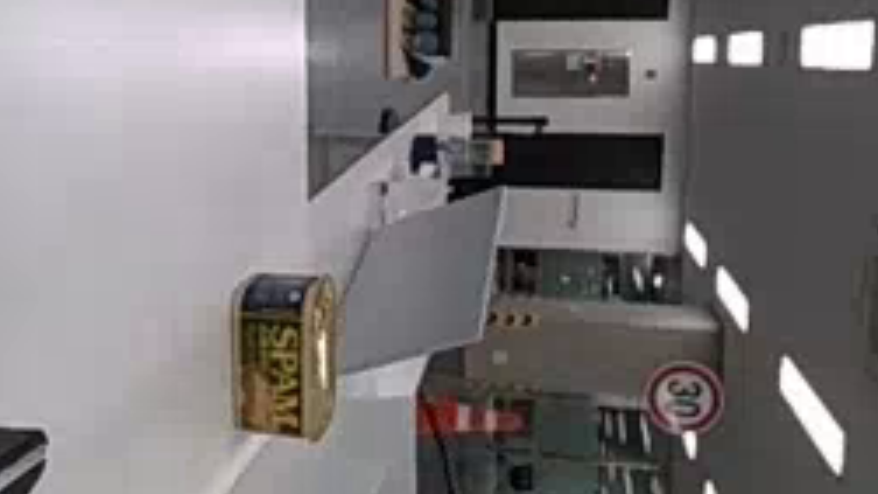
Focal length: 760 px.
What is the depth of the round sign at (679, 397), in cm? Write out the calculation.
Physical span ≈ 45.2 cm
Edge pixels: (645, 397), (722, 397)
Apparent span = 722 − 645 = 77 px
Depth = focal length × physical span / apparent span = 760 × 45.2 / 77 = 446.1 cm
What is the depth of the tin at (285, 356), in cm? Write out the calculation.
Physical span ≈ 9.7 cm
Edge pixels: (285, 275), (285, 436)
Apparent span = 436 − 275 = 161 px
Depth = focal length × physical span / apparent span = 760 × 9.7 / 161 = 45.8 cm
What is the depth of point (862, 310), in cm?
416.0
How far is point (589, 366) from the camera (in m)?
7.884
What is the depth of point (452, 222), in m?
1.168
